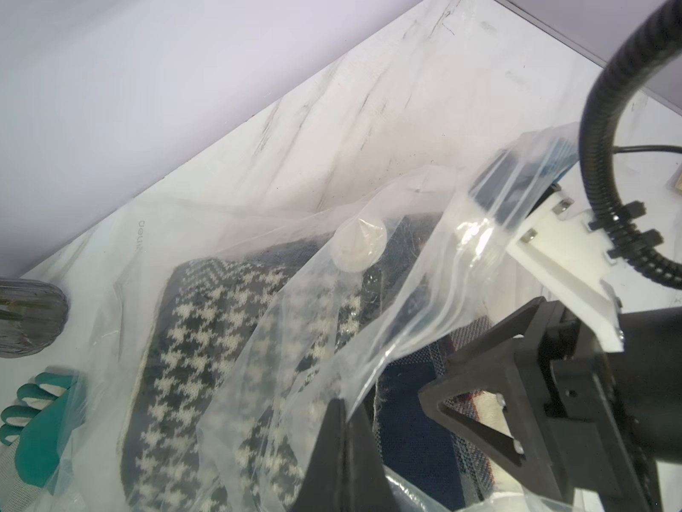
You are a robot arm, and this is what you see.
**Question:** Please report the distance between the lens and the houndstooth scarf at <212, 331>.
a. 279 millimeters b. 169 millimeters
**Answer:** a.

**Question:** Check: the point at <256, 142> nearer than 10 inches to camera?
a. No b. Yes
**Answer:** a.

